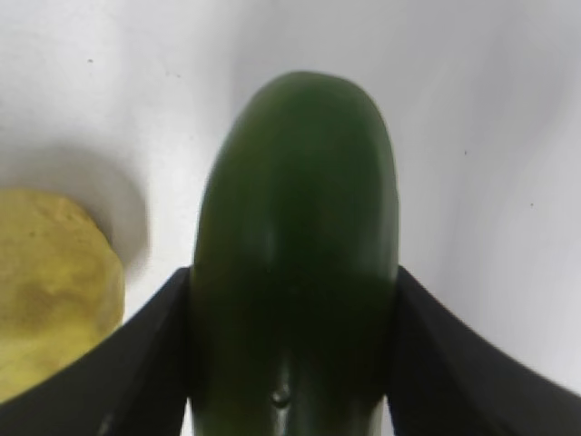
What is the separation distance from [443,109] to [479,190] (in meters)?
0.034

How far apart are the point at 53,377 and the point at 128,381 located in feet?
0.042

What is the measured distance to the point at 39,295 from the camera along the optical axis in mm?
122

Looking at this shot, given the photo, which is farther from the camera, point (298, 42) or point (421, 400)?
point (298, 42)

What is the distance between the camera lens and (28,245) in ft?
0.410

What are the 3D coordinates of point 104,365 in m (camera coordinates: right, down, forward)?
(-0.031, 0.027, 0.074)

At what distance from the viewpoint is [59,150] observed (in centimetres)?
15.9

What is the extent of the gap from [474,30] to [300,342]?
114 millimetres

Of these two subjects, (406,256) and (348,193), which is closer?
(348,193)

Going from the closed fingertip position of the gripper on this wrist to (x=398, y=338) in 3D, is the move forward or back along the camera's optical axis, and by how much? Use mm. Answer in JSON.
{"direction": "back", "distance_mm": 25}

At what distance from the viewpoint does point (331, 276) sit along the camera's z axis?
8.7 cm

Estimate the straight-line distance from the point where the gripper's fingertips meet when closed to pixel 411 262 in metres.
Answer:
0.074

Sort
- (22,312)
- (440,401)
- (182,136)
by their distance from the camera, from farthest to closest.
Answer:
(182,136) → (22,312) → (440,401)

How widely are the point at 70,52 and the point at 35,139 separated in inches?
1.35

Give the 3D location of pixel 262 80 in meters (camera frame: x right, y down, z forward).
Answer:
(-0.010, -0.041, 0.149)

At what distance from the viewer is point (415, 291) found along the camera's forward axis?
3.92 inches

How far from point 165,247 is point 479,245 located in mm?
122

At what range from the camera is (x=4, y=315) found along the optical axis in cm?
11.7

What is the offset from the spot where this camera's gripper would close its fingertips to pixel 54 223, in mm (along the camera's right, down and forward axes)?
(-69, -19, 12)

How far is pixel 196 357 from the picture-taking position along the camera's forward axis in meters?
0.097

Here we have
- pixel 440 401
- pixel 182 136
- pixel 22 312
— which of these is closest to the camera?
pixel 440 401

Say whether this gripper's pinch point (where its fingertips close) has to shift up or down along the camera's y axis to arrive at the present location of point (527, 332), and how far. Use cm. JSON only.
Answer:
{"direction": "down", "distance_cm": 3.0}

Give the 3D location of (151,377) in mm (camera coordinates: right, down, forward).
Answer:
(-24, 30, 76)

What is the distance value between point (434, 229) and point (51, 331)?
0.132 meters

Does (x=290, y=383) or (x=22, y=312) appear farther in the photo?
(x=22, y=312)

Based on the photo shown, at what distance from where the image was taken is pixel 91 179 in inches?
6.44

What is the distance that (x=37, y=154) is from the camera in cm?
16.0
